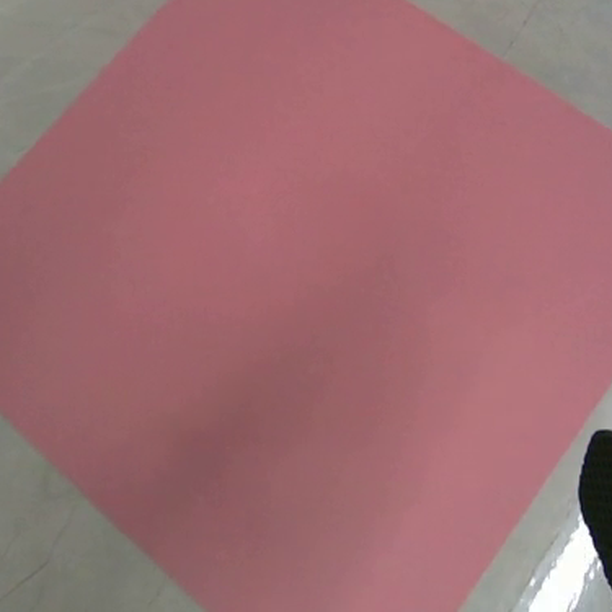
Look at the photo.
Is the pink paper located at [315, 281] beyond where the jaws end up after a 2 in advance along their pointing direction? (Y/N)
Y
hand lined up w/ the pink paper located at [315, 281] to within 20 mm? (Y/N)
N
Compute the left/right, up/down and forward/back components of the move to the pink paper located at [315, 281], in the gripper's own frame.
0.6 in to the right, 1.2 in down, 4.0 in forward
